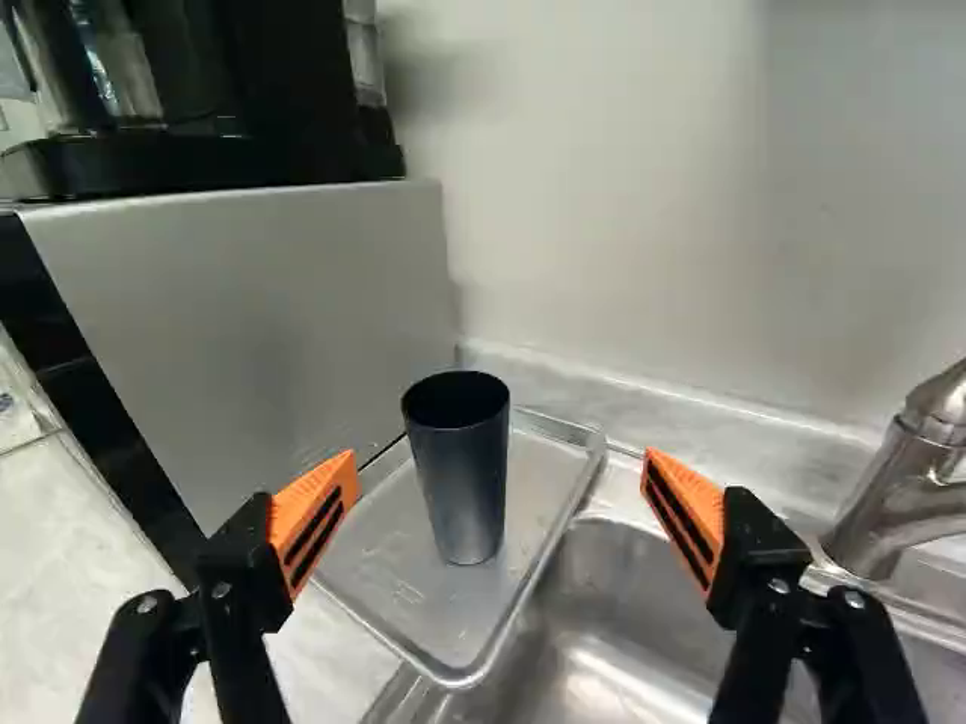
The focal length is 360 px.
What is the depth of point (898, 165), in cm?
27.8
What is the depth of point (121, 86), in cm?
27.3
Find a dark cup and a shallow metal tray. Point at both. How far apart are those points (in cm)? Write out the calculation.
Dark cup: at (461, 466), depth ≈ 27.4 cm
Shallow metal tray: at (379, 579), depth ≈ 33.7 cm
Difference in the image plane ≈ 14.9 cm
Depth difference = 33.7 - 27.4 = 6.3 cm
Straight-line distance = sqrt(difference in the image plane^2 + depth difference^2) = sqrt(14.9^2 + 6.3^2) = 16.2 cm
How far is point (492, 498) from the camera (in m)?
0.311
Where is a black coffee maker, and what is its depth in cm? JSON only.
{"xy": [212, 92], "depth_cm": 24.6}
